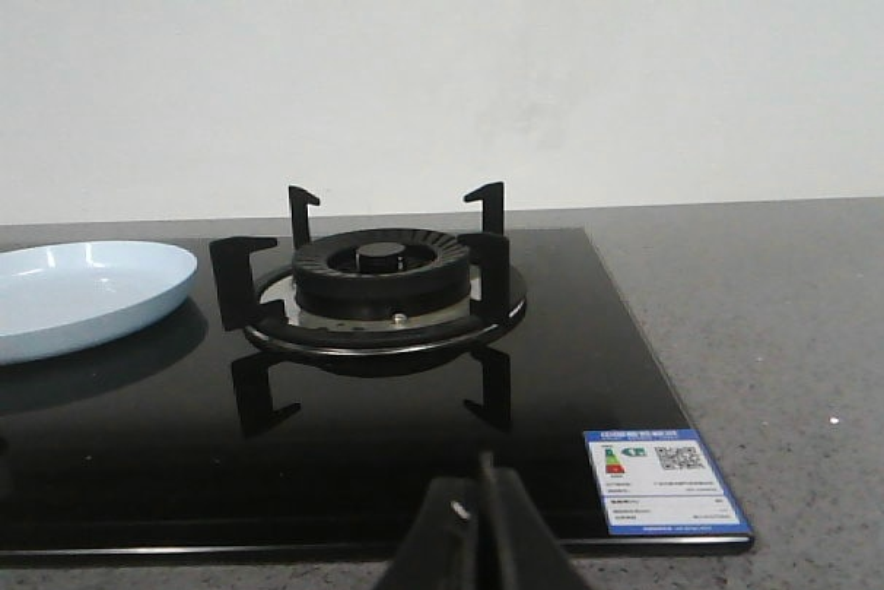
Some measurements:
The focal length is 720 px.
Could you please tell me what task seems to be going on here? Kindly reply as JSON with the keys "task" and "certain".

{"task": "possibly moving or handling the plate on the stove", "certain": false}

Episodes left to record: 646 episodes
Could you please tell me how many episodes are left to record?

646 episodes

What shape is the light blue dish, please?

The light blue dish is round and shallow.

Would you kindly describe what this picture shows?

A black glass gas stove with a burner, a light blue plate and an energy label sits on a speckled grey counter against a white wall, with dark gripper tips at the bottom edge.

Find the left/right offset of the blue-and-white sticker located at (663, 479) relative to the tips of the gripper. Use centimetres. Reply in plain English.

6.9 cm to the right.

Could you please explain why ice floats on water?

Ice floats because it is less dense than liquid water.

